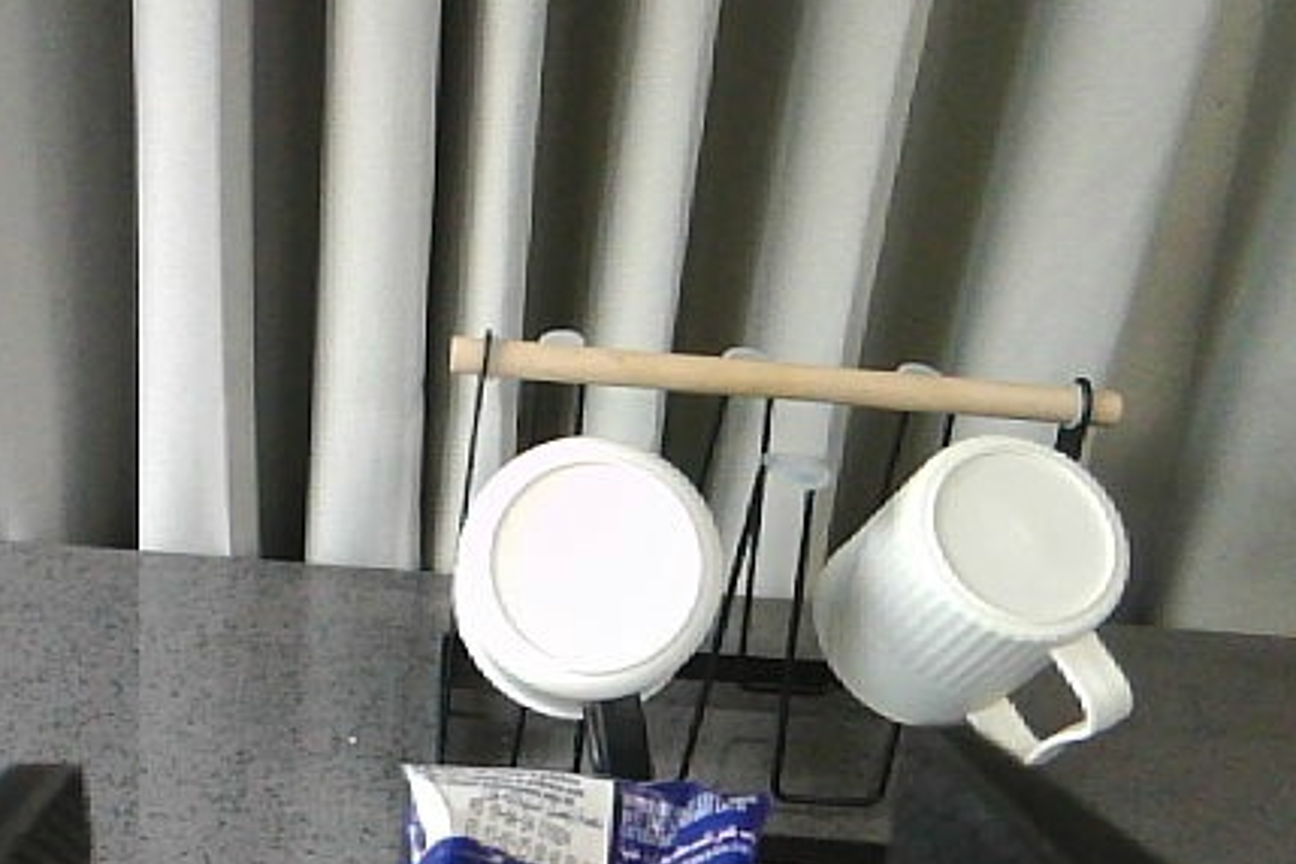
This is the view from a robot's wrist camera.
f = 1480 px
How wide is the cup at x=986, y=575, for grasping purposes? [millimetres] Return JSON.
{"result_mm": 100}
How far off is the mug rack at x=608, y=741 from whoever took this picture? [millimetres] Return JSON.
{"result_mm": 480}
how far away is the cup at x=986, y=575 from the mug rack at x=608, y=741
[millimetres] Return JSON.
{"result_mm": 135}
